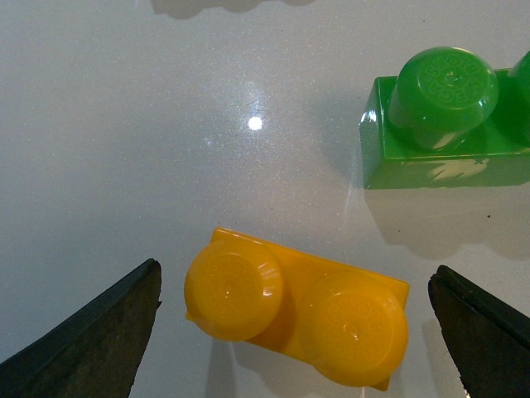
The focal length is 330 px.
Q1. Looking at the picture, what's the actual width of the yellow block in m? Number only.
A1. 0.029

Q2. So how long's the yellow block in m? Number only.
A2. 0.059

Q3. Find the distance between the yellow block and the camera. Give it in m. Number only.
A3. 0.094

